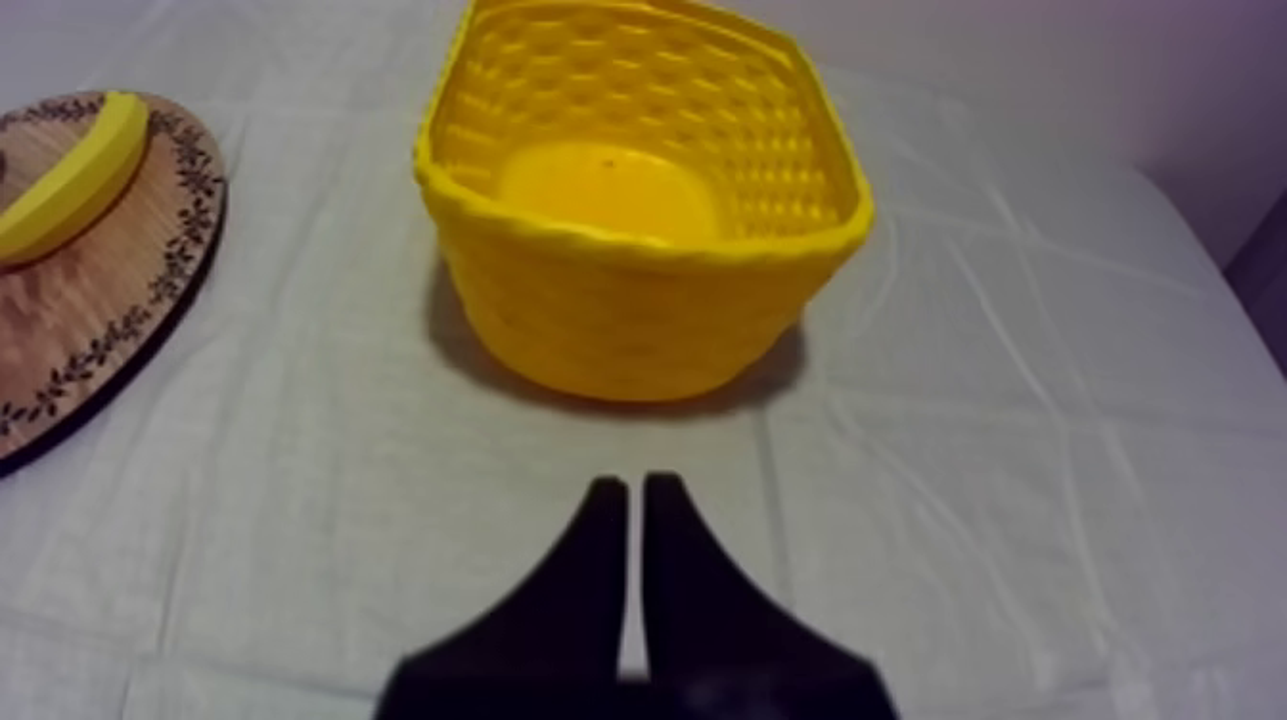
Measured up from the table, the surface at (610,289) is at 8.3 cm.
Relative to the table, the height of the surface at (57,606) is 0.0 cm.
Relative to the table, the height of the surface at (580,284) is 8.2 cm.
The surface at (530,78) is 5.1 cm above the table.
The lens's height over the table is 26.0 cm.
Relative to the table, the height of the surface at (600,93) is 4.0 cm.
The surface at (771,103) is 7.1 cm above the table.
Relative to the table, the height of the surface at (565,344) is 4.2 cm.
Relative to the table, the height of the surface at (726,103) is 5.5 cm.
